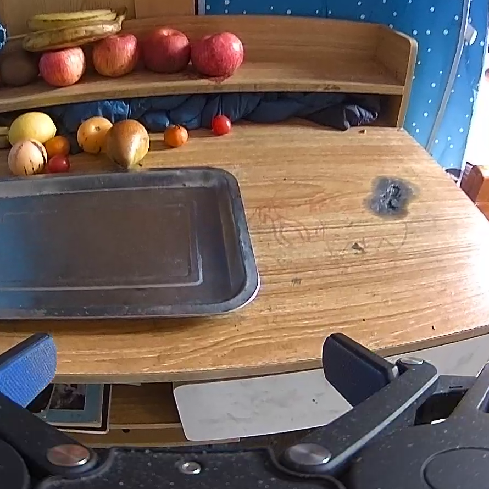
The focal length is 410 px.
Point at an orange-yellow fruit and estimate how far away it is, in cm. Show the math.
Location: (93, 133)
Opposite edges: (85, 152), (99, 116)
Apparent span = sqrt((99 - 85)^2 + (152 - 116)^2) = 39 px
True span: about 4.9 cm
Distance from the camera = focal length * true span / apparent span = 410 * 4.9 / 39 = 51.5 cm
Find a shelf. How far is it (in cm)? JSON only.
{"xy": [294, 78], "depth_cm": 51.9}
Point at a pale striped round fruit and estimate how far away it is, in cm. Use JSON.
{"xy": [27, 157], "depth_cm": 45.2}
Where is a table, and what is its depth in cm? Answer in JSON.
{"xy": [376, 276], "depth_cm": 33.2}
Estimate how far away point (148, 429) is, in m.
0.360
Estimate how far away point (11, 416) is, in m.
0.064
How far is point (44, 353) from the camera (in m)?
0.114
